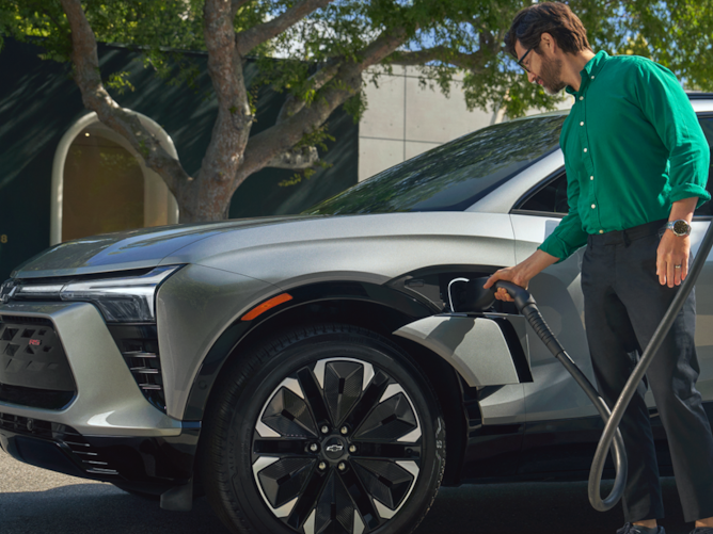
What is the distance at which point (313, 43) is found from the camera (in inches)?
685

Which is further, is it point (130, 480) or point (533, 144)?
point (533, 144)

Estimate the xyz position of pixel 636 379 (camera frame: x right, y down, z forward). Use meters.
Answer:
(0.93, 0.38, 3.69)

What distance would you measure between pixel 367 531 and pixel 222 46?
12754 mm

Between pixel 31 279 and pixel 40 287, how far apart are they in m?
0.11

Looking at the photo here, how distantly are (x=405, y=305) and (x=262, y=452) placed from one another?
739 millimetres

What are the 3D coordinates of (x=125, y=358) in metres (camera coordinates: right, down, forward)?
(-0.81, 0.32, 3.92)

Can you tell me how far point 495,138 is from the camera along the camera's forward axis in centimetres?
511

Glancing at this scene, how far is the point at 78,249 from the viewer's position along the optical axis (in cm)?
436

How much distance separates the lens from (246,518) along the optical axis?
392cm

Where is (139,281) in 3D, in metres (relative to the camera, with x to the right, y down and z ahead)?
(-0.76, 0.05, 3.92)

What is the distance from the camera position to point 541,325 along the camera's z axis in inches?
155

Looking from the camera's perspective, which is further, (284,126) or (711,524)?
(284,126)

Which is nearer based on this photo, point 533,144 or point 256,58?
point 533,144

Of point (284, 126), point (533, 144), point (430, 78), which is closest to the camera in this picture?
point (533, 144)

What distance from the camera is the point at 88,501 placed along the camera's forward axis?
18.5ft

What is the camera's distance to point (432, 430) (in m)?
4.10

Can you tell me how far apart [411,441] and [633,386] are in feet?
2.79

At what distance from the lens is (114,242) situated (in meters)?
4.28

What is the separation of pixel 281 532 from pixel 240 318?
77 centimetres

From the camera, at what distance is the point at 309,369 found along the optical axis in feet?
13.1

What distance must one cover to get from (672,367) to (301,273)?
4.41ft

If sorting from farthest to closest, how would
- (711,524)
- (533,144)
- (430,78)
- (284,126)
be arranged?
(430,78), (284,126), (533,144), (711,524)
